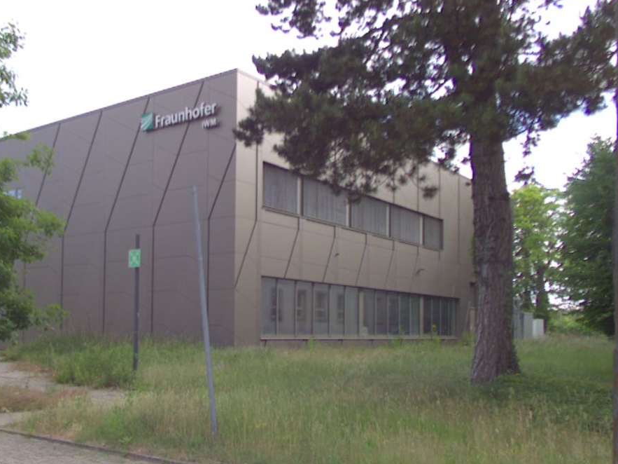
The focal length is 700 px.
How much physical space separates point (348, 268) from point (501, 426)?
72.2ft

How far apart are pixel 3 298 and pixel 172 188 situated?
1323cm

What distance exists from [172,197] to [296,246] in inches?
198

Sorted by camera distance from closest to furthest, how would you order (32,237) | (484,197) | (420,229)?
(32,237) → (484,197) → (420,229)

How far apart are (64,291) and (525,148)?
2304cm

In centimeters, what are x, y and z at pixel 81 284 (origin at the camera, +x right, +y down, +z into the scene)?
(-931, 205, 2768)

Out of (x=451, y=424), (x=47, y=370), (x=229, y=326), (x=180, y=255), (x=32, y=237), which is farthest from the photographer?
(x=180, y=255)

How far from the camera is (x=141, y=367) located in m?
16.6

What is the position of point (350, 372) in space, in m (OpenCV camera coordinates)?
(1.02, 3.42, 17.66)

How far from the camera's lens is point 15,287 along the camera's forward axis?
1170 cm

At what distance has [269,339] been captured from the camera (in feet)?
81.6

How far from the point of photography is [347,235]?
99.9 feet

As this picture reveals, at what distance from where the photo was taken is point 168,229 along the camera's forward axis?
25513mm

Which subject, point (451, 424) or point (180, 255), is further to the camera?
point (180, 255)

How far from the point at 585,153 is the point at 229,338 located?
1474 inches

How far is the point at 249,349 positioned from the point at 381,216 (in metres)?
13.2

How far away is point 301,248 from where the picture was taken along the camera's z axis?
2718 centimetres

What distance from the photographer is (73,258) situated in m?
28.2

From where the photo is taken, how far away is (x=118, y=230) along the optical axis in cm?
2682

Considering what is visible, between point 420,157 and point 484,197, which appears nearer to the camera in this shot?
point 420,157

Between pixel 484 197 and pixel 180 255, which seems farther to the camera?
pixel 180 255

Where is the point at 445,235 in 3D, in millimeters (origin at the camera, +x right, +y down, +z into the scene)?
(7161, 281, 39252)

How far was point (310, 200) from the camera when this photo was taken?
28395 mm
